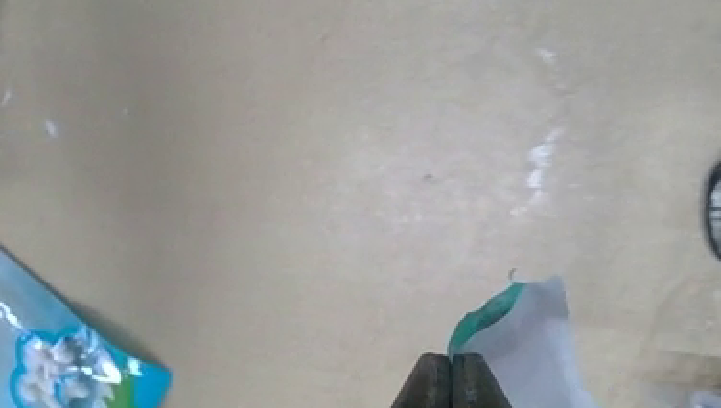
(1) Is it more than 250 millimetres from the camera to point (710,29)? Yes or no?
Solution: No.
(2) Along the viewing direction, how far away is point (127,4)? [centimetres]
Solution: Looks like 28.5 centimetres.
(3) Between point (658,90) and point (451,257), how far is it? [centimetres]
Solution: Approximately 8.2 centimetres.
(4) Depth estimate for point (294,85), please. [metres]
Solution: Estimated at 0.265 metres.
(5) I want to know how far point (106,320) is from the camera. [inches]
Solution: Depth: 13.8 inches.
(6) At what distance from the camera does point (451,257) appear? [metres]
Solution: Roughly 0.258 metres from the viewpoint.
